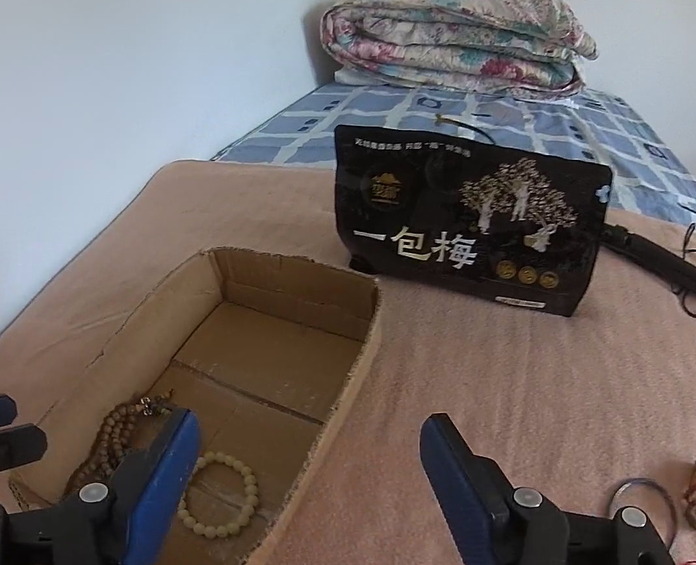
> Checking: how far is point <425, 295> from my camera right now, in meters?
about 0.363 meters
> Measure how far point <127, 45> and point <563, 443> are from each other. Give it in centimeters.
about 71.3 centimeters
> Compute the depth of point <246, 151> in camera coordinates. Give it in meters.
about 0.707 meters
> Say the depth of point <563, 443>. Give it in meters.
about 0.240 meters
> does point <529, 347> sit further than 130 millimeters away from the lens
yes
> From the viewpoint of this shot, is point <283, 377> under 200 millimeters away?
no
